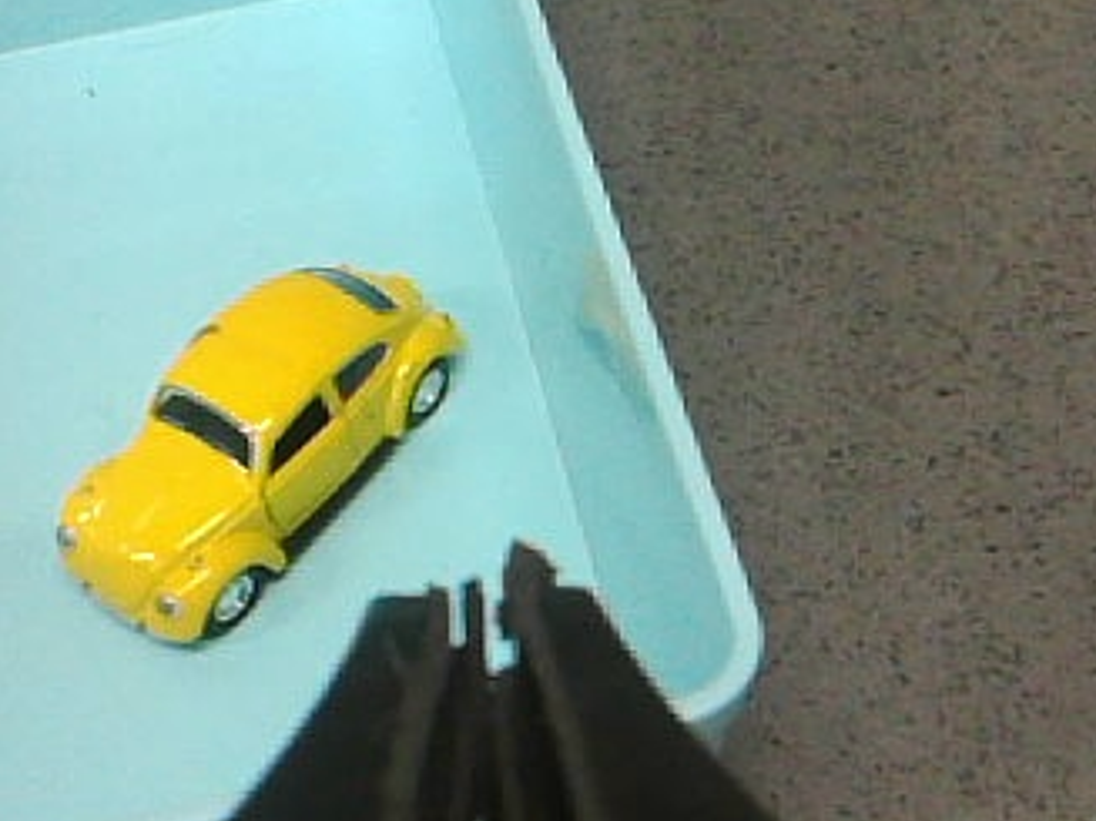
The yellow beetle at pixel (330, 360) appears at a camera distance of 36.8 centimetres.
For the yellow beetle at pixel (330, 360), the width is 4.5 centimetres.
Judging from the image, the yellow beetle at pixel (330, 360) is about 10.3 centimetres long.
